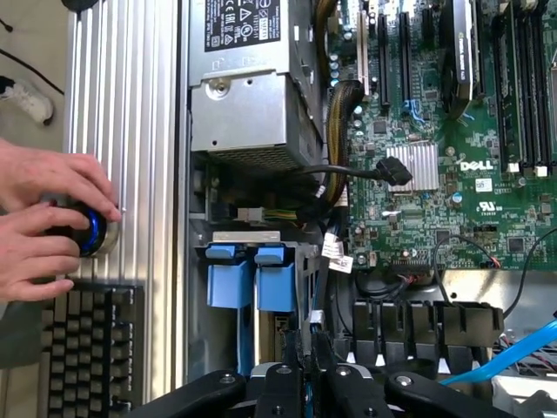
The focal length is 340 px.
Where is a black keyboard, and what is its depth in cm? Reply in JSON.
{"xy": [91, 357], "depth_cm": 38.2}
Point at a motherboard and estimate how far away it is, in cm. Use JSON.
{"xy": [479, 154], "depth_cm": 31.0}
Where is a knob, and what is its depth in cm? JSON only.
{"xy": [96, 239], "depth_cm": 40.4}
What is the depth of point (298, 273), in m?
0.209
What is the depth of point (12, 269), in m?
0.338
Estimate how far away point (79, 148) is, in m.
0.455
